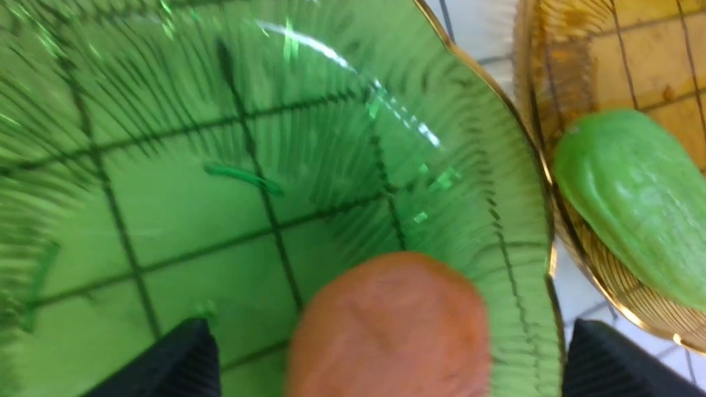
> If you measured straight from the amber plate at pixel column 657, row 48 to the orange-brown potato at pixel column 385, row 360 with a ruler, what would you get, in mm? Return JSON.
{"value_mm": 234}
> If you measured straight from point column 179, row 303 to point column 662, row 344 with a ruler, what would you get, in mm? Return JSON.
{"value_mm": 239}
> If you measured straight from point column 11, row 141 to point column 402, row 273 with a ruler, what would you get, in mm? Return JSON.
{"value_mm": 119}
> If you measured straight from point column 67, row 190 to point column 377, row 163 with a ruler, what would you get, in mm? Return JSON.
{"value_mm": 104}
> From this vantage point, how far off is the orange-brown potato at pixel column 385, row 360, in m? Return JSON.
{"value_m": 0.171}
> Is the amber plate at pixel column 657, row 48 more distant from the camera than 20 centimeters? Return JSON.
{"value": true}
